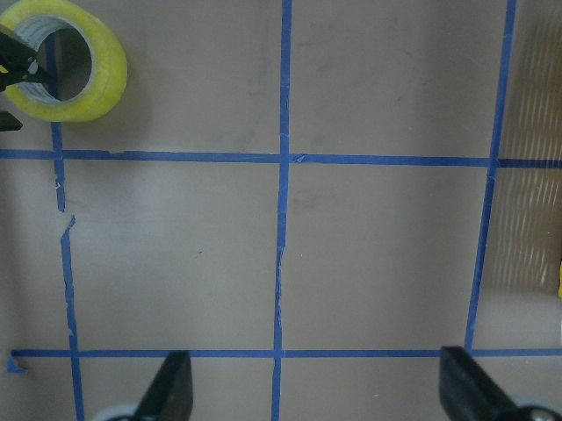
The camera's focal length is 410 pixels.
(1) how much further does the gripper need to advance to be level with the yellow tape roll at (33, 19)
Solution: 23.5 centimetres.
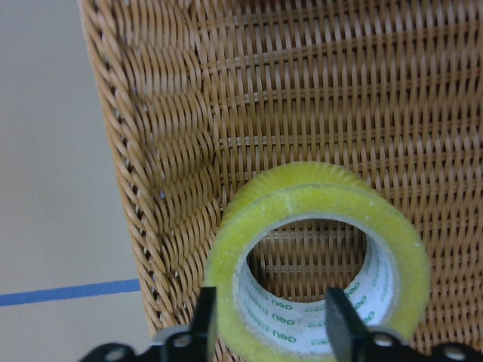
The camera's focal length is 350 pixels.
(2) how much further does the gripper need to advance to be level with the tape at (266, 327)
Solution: 4.8 centimetres.
